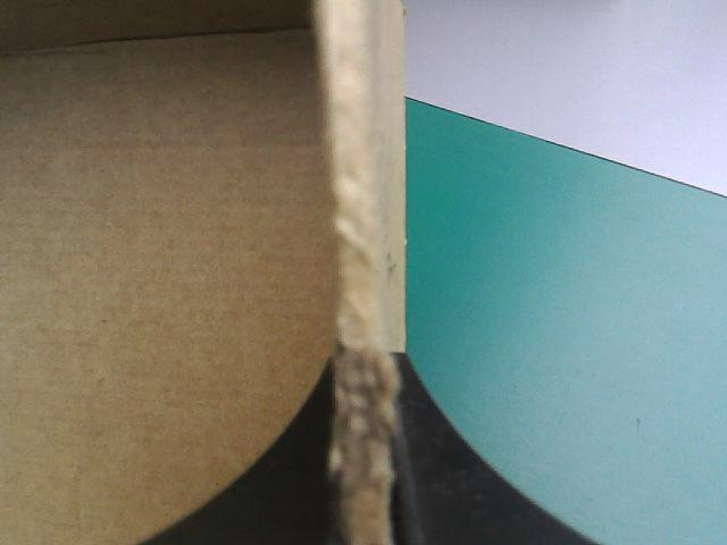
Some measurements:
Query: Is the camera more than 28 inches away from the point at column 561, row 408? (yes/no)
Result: No.
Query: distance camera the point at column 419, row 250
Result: 20.7 inches.
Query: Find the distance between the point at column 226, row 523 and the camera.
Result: 2.4 inches.
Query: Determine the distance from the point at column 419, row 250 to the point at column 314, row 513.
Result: 18.3 inches.
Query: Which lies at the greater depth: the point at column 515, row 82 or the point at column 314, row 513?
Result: The point at column 515, row 82.
